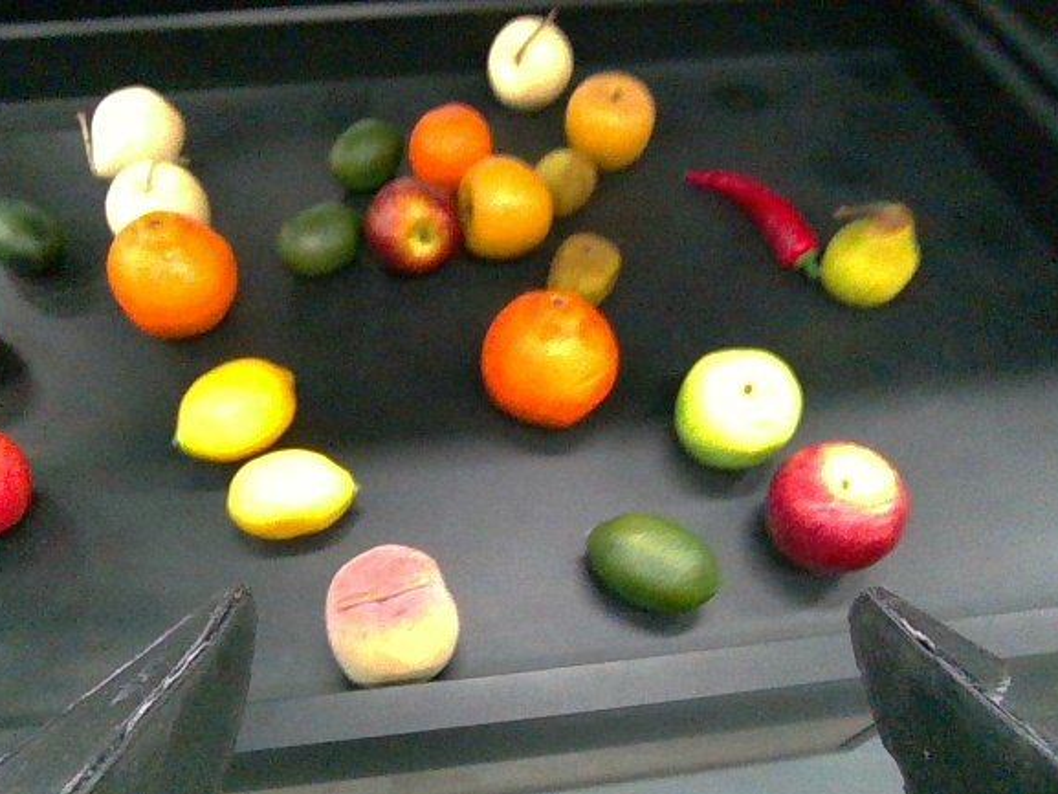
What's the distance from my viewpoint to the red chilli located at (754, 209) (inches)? About 25.4 inches.
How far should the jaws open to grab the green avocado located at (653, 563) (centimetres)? That'd be about 5.6 centimetres.
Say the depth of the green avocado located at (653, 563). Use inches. The green avocado located at (653, 563) sits about 16.3 inches away.
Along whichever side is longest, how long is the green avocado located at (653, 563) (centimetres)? 8.0 centimetres.
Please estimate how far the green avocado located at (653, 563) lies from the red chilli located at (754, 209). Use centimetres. Around 38.7 centimetres, point to point.
